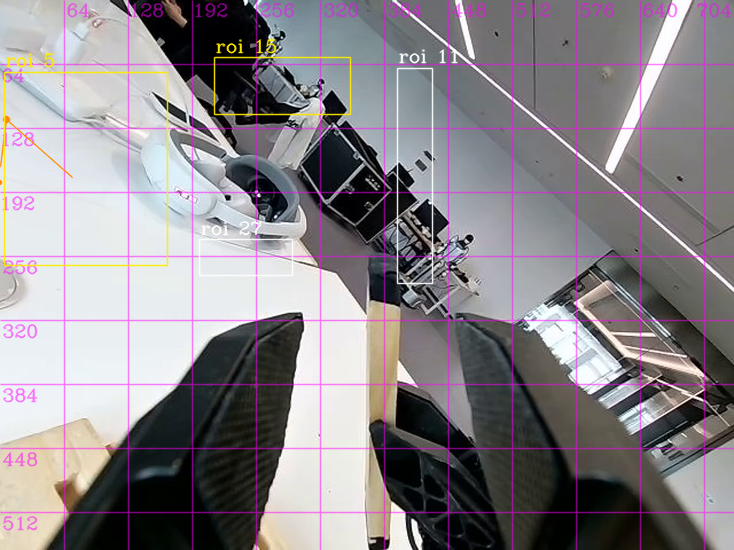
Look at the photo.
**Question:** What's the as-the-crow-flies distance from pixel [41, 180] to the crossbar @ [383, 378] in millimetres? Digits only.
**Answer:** 435

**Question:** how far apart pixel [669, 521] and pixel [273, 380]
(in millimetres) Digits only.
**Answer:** 69

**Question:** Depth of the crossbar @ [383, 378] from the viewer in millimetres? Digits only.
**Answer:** 133

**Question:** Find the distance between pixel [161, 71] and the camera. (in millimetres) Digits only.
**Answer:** 887

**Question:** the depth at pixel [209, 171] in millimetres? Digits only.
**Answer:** 582

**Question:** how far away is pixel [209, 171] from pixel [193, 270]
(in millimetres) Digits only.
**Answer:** 235

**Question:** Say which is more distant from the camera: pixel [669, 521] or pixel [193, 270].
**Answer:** pixel [193, 270]

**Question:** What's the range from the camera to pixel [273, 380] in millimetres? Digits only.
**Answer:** 78

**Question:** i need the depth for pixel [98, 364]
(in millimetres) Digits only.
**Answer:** 269

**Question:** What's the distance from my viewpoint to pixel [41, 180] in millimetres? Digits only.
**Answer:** 352

